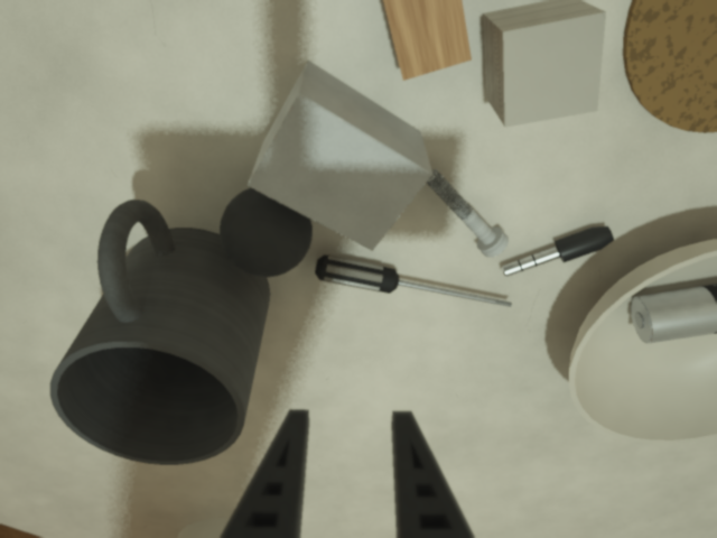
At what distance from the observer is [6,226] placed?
26.4cm

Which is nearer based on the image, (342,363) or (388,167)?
(388,167)

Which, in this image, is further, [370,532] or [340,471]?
[370,532]

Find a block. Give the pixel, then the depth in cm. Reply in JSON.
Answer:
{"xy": [341, 159], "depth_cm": 19.5}

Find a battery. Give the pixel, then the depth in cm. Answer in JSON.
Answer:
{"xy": [676, 314], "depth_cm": 26.7}

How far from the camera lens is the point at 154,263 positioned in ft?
0.786

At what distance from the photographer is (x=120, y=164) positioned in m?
0.245

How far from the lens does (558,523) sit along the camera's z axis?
441 mm

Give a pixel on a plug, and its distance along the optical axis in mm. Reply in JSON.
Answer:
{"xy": [565, 249], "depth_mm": 261}

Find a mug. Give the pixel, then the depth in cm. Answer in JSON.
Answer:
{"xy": [173, 318], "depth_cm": 21.2}

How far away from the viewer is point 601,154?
24.3 centimetres

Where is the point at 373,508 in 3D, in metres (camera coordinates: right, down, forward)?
(0.012, 0.197, 0.425)

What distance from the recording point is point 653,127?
235 mm

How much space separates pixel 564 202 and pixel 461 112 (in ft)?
0.239

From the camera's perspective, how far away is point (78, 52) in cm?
21.5

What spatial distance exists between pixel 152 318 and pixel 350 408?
178 mm

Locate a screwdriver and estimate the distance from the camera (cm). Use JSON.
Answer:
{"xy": [379, 278], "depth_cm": 26.8}

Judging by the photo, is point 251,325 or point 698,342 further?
point 698,342

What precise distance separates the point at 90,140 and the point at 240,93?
0.075 metres

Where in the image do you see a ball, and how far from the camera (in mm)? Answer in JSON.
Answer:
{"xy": [263, 234], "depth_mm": 221}

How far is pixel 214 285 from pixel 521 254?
0.159 m

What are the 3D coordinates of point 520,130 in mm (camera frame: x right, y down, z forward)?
(74, -63, 236)

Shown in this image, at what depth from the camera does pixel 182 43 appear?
0.699 ft
